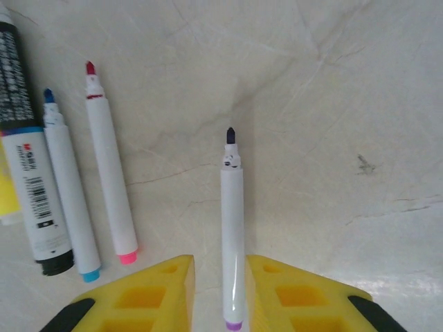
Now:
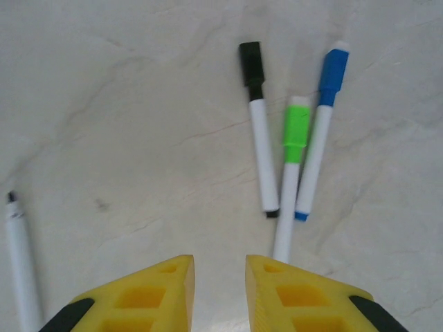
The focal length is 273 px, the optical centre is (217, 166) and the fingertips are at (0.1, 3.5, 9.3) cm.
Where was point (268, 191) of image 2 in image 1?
out of view
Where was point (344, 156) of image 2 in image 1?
out of view
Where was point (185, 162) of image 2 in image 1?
out of view
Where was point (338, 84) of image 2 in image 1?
out of view
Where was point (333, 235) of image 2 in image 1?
out of view
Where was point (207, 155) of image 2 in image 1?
out of view
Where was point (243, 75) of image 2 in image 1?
out of view
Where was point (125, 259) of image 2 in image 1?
[383, 247]
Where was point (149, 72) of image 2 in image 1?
out of view
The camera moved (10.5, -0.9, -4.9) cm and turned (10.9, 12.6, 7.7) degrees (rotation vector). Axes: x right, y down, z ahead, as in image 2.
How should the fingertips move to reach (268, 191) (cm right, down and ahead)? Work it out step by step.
In image 1: out of view, so can't triangulate
Depth ~ 16.4 cm
Right of the camera = (x - centre x) * depth / focal length = (268 - 217) * 16.4 / 273 = 3.1 cm
Down from the camera = (y - centre y) * depth / focal length = (191 - 166) * 16.4 / 273 = 1.5 cm
From the fingertips = (right, down, depth) - fingertips = (3.1, 1.5, 16.4) - (0.1, 3.5, 9.3) = (3.0, -2.0, 7.1) cm
Would closing now pinch that exact spot? no
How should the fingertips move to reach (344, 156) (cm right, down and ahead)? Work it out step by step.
In image 1: out of view, so can't triangulate
Depth ~ 17.7 cm
Right of the camera = (x - centre x) * depth / focal length = (344 - 217) * 17.7 / 273 = 8.2 cm
Down from the camera = (y - centre y) * depth / focal length = (156 - 166) * 17.7 / 273 = -0.6 cm
From the fingertips = (right, down, depth) - fingertips = (8.2, -0.6, 17.7) - (0.1, 3.5, 9.3) = (8.1, -4.1, 8.4) cm
Would closing now pinch that exact spot? no
